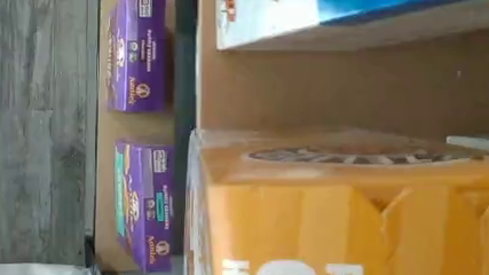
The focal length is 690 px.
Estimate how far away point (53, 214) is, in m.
1.018
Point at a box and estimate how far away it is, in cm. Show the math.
Location: (142, 166)
Edges: (143, 144), (143, 270)
Size in pixels = 270 - 144 = 126 px
Actual size ≈ 14.1 cm
Distance = focal length * actual size / size in pixels = 690 * 14.1 / 126 = 77.2 cm
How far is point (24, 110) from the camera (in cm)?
101.8
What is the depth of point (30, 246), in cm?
100.7
